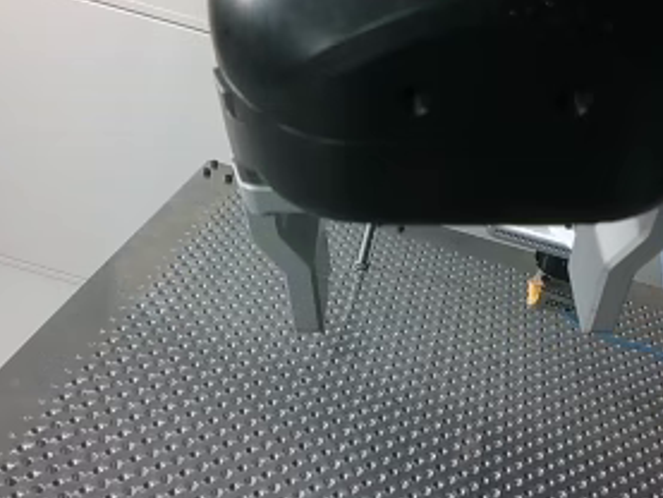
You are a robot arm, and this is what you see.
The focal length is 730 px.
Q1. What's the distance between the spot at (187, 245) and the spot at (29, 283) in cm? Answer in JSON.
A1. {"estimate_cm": 115.2}

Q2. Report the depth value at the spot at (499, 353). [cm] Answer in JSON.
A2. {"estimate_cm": 78.1}

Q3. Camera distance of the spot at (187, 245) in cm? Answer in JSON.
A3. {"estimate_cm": 84.6}

